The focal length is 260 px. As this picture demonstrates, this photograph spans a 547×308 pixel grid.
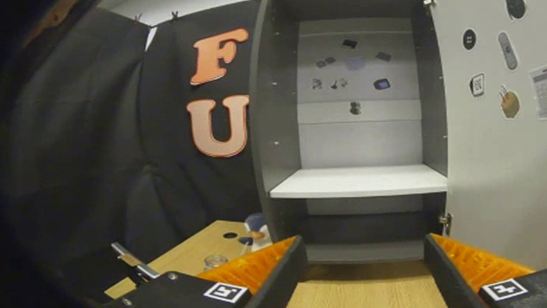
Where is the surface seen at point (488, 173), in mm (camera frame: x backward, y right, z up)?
(-243, 284, -35)

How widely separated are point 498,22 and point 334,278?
67.6 centimetres

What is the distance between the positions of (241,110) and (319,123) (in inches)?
15.57

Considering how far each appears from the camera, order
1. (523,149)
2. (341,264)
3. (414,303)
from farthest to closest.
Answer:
(341,264) > (414,303) > (523,149)

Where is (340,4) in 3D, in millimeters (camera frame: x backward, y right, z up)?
(-592, 155, 497)

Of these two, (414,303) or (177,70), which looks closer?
(414,303)

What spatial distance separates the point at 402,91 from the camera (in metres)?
0.683

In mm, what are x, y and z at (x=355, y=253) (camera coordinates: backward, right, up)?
(-570, 191, -294)

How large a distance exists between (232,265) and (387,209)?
81.5 cm

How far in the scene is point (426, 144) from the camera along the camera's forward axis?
0.621 meters

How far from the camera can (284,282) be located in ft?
0.358

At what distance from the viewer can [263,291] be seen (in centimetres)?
9.0

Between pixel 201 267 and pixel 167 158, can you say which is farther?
pixel 167 158

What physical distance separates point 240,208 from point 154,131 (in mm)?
616

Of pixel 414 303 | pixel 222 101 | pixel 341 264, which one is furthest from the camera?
pixel 222 101

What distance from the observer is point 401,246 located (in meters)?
0.547

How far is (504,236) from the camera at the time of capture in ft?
0.651

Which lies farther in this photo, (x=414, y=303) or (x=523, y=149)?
(x=414, y=303)

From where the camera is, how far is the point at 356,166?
75.7 cm

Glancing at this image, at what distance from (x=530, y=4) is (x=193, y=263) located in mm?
993

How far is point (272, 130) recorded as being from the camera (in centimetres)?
59.1

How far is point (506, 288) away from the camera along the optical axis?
0.149ft

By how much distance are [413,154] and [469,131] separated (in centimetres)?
42.0
